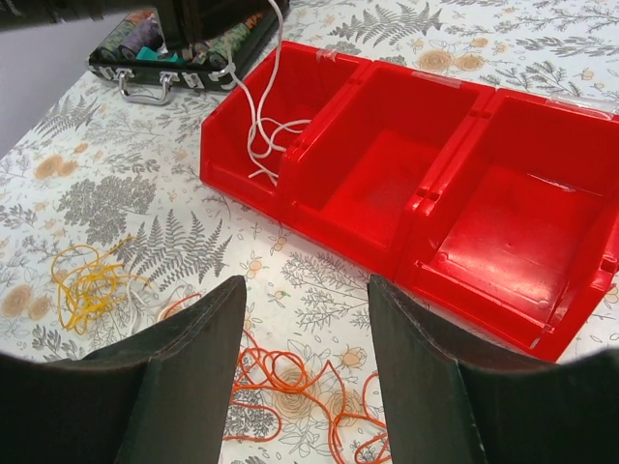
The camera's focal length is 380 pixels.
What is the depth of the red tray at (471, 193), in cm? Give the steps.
True span ≈ 18.0 cm
Edges: (371, 271), (470, 83)
Span in the image = sqrt((470 - 371)^2 + (271 - 83)^2) = 212 px
Depth = focal length * true span / span in the image = 380 * 18.0 / 212 = 32.3 cm
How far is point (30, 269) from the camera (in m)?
0.459
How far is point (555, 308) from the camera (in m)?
0.286
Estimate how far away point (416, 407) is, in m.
0.083
